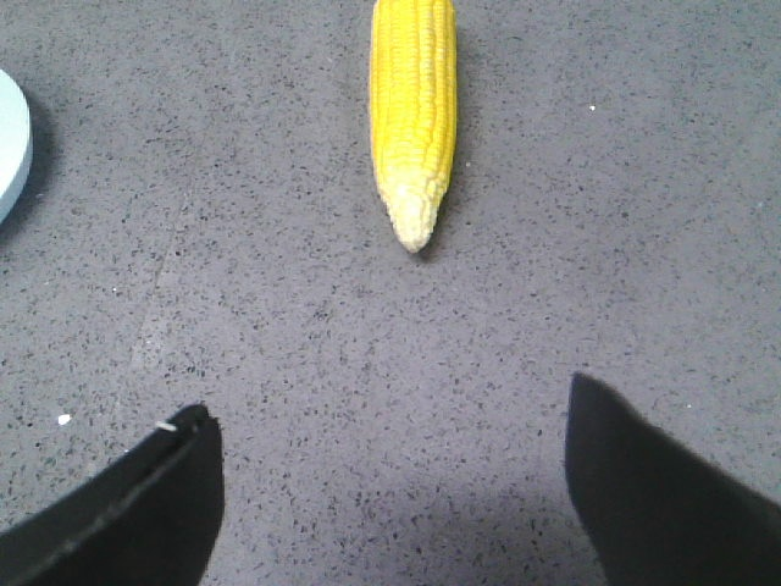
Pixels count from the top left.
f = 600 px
From the tips of the fingers, how far forward along the approach axis is the corn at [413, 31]?
Options: 259 mm | 160 mm
Answer: 259 mm
Give me the side offset to the corn, measured from the fingertips. [mm]
Answer: Right 9 mm
